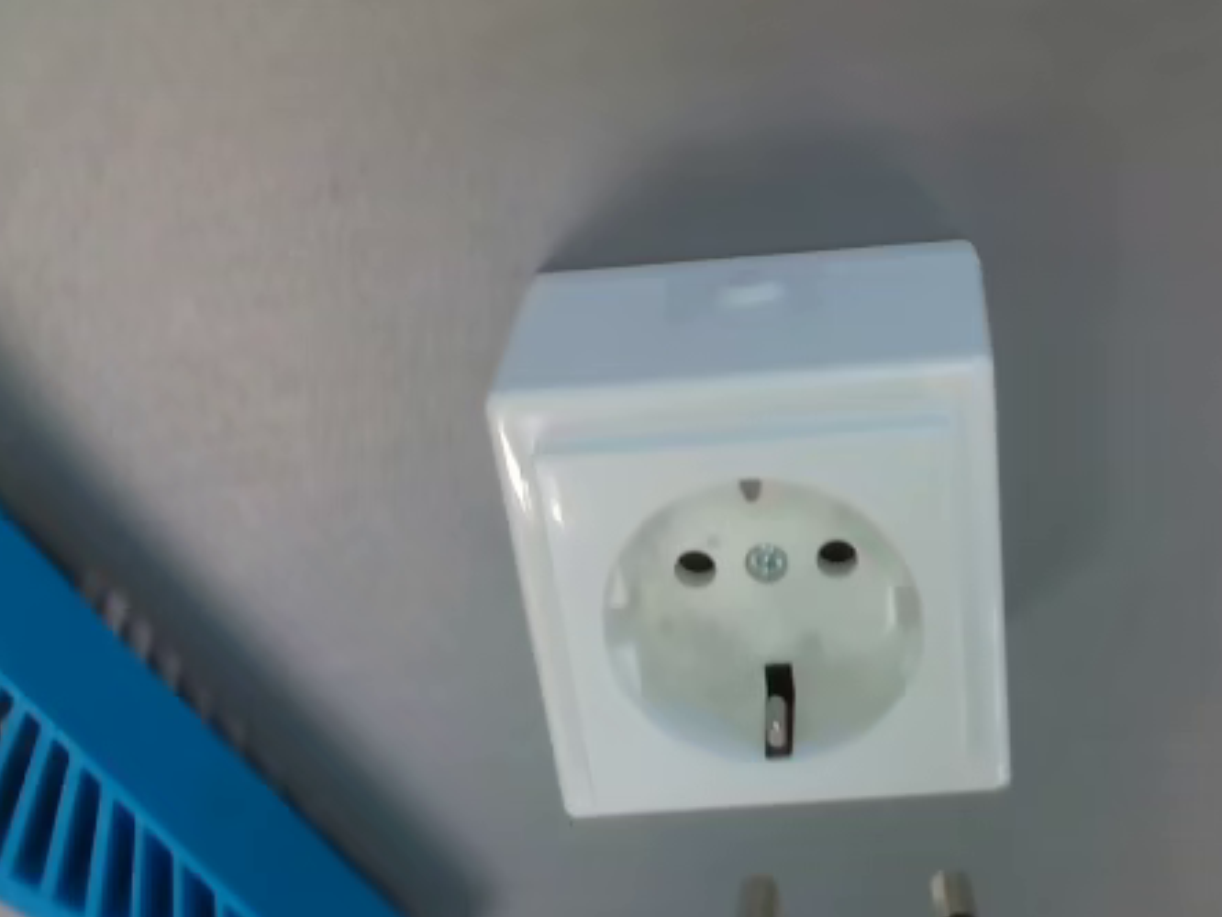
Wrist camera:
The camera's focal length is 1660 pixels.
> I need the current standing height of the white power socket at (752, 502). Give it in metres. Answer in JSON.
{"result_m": 0.052}
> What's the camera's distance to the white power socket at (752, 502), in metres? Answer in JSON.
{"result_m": 0.211}
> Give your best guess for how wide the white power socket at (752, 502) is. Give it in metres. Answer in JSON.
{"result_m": 0.059}
